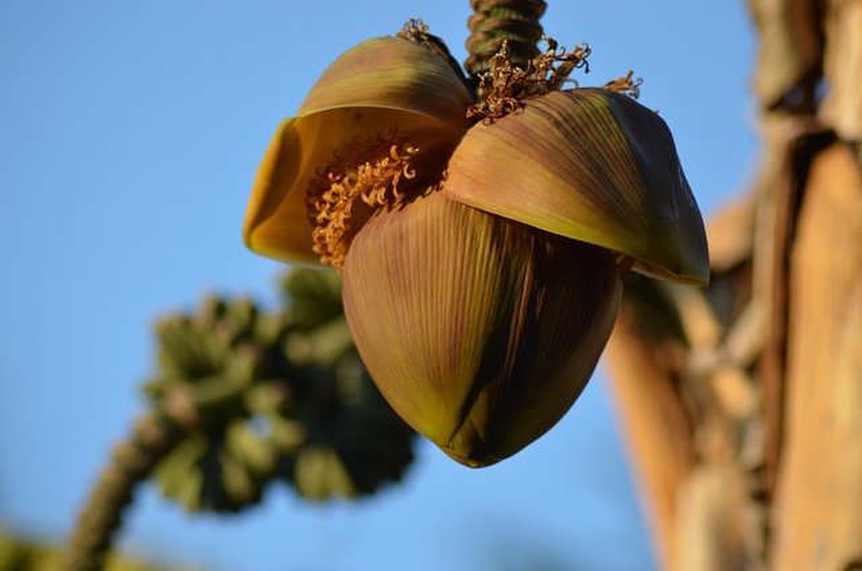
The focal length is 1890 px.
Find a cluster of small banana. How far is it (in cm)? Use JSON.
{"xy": [272, 401], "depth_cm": 170.6}
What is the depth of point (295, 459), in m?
1.74
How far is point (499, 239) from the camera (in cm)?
92.0
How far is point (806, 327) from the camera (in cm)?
155.1
